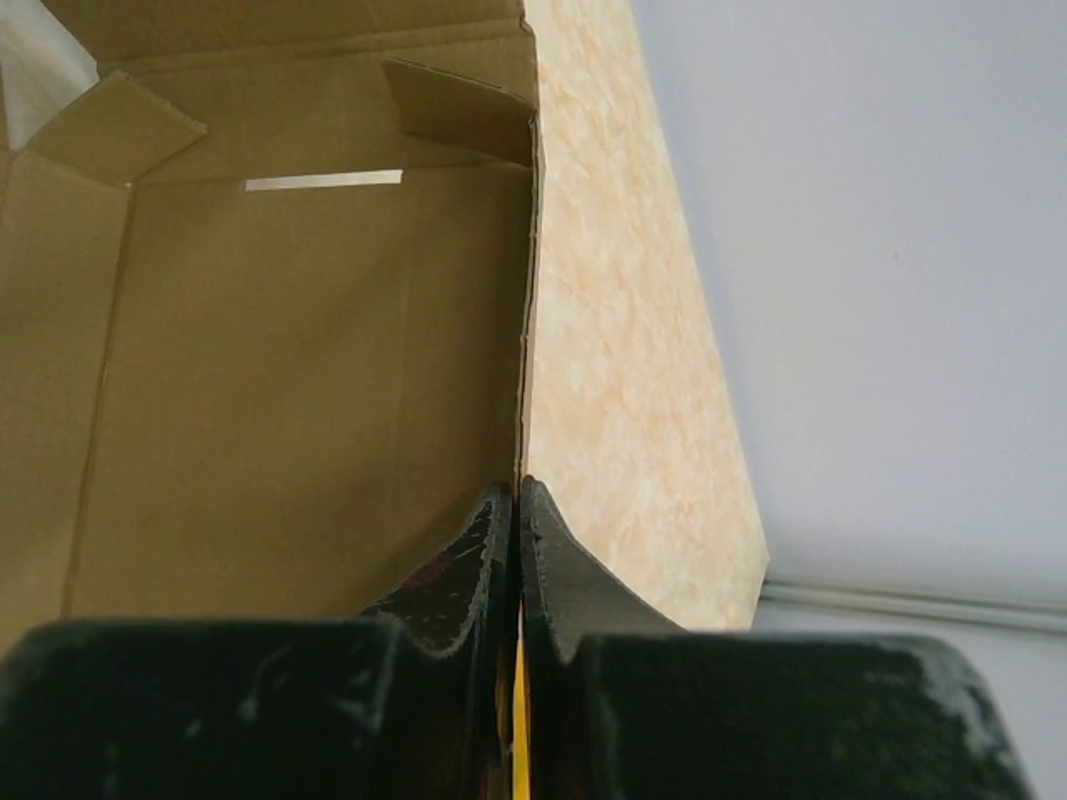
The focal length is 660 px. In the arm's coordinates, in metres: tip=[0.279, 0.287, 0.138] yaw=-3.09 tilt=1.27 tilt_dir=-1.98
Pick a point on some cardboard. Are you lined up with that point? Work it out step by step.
Cardboard: at (260, 387)
Where the gripper would land, going straight down: (435, 494)
Offset right in the image ≈ -0.021 m
Offset up in the image ≈ 0.029 m
Image right, in the arm's axes = (cos(yaw), sin(yaw)) = (cos(-3.09), sin(-3.09)) = (-0.999, -0.052)
Image up, in the arm's axes = (-sin(yaw), cos(yaw)) = (0.052, -0.999)
Move = offset right × image right + offset up × image up = -0.021 × (-0.999, -0.052) + 0.029 × (0.052, -0.999) = (0.022, -0.028) m
Target = tip + move = (0.279, 0.287) + (0.022, -0.028) = (0.301, 0.259) m
Distance to move = √(0.022² + (-0.028)²) = 0.036 m
Lined up (within 0.02 m)? 0.036 ≥ 0.02, so no
